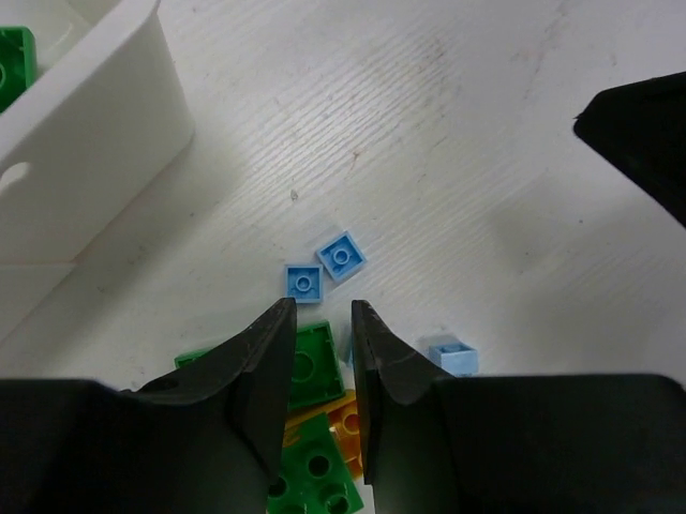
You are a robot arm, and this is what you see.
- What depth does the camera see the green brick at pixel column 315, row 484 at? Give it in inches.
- ~5.7 in
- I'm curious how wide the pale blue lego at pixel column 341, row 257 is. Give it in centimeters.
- ~1.6 cm
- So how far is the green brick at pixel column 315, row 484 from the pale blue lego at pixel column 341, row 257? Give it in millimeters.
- ~87 mm
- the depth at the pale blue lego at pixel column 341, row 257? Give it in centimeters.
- ~18.0 cm
